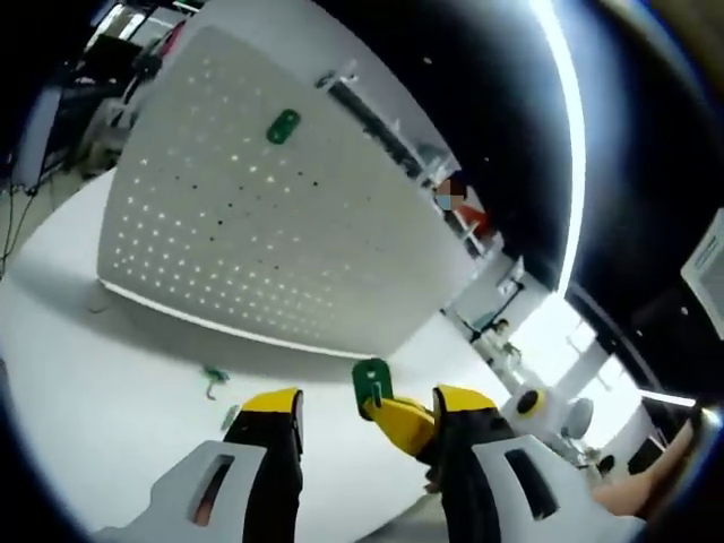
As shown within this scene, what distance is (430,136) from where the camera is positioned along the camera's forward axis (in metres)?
2.949

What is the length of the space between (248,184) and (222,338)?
0.249 meters

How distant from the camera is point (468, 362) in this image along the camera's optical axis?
135.9 cm

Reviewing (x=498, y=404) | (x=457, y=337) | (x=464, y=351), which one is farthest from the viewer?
(x=457, y=337)

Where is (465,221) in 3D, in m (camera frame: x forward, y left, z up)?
(3.836, -1.729, 0.968)

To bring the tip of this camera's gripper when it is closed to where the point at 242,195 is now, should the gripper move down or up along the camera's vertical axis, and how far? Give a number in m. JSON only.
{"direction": "up", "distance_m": 0.147}

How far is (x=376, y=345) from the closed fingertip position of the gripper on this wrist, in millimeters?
484

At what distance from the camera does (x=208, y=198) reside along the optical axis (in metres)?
0.227

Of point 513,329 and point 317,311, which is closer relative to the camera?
point 317,311

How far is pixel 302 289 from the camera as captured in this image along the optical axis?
375 millimetres

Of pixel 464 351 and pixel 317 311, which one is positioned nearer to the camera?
pixel 317 311

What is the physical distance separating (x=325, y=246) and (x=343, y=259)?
0.138 feet

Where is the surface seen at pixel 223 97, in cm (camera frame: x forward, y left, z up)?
(16.4, 14.8, 18.6)

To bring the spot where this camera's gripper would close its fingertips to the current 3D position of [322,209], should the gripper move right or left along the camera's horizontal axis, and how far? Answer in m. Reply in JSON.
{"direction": "left", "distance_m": 0.054}

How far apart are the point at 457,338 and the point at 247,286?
1.672m

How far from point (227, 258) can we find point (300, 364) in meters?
0.248

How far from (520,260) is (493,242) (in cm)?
309.7

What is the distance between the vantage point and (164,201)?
0.198 m

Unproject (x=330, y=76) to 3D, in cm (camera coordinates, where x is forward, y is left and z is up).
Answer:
(193.4, 37.8, 219.5)

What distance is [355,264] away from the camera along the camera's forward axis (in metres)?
0.393

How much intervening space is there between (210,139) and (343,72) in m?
2.116

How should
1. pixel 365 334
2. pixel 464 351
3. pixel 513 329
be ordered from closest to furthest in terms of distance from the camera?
pixel 365 334 < pixel 464 351 < pixel 513 329

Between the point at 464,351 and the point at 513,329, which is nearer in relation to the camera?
the point at 464,351

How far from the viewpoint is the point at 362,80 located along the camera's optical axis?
2.098 m

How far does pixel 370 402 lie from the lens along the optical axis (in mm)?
134

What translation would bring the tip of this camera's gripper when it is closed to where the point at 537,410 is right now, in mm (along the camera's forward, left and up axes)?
(4, -136, -52)

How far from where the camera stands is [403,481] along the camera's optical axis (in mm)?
321
